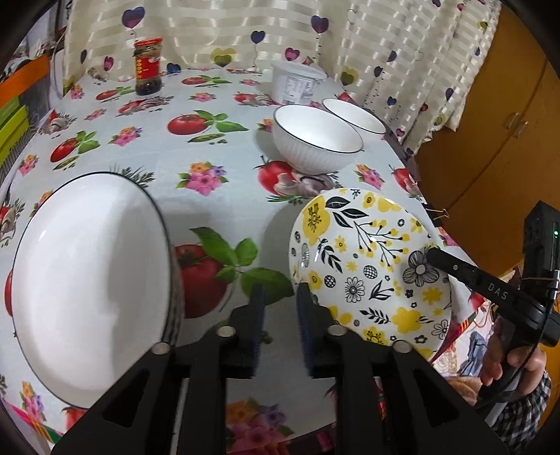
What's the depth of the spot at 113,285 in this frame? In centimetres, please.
Around 14.1 cm.

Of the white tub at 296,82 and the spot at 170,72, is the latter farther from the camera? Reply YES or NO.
YES.

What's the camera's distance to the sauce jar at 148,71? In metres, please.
Close to 0.295 m.

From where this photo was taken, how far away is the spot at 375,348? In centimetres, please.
About 6.8 cm from the camera.

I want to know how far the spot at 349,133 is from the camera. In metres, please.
Estimated at 0.267 m.

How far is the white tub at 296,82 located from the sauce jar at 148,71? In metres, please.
Close to 0.320 m.

